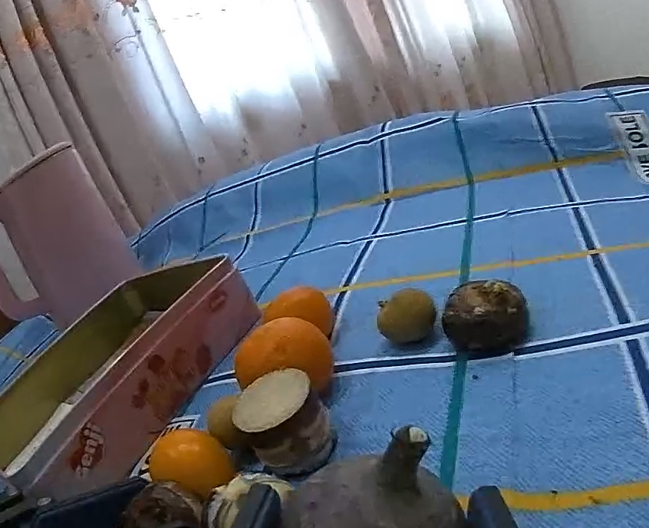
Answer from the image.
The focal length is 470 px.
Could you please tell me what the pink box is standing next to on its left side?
A pink jug
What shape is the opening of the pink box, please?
The opening of the pink box is a long rectangle.
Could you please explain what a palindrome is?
A palindrome is a word or phrase that reads the same forwards and backwards.
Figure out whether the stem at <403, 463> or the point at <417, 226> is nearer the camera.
the stem at <403, 463>
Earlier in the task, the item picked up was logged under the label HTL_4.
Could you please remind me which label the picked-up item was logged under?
HTL_4
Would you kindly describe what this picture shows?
Several fruits and root vegetables lie on a blue checked cloth beside a pink box and a pink jug, with a bright curtained window behind.
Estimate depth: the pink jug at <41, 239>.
499 mm
